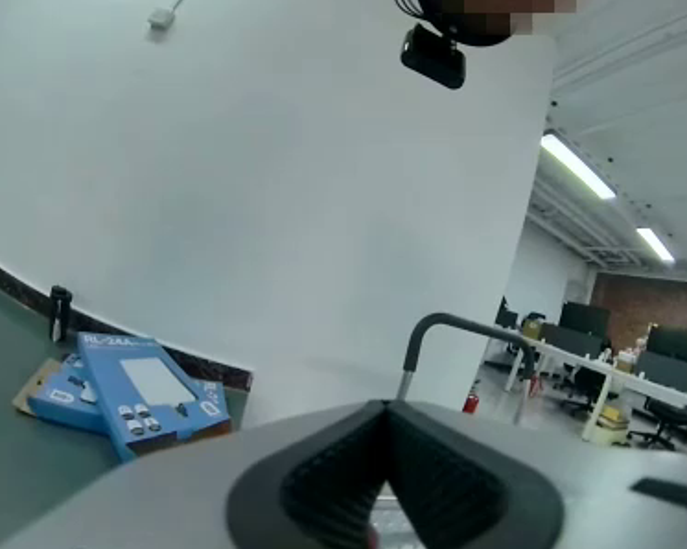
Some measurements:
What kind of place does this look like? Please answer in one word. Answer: Office
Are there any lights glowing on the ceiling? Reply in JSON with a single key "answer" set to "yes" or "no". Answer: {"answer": "yes"}
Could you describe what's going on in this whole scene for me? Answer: The camera looks over a dark gripper toward a big pale wall, with blue printed boxes and a small black cylindrical object on a green surface at the left. At the right, the space opens into a room with desks, dark screens or panels, chairs and bright ceiling lights.
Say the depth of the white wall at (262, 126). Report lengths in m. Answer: 0.932 m, roughly.
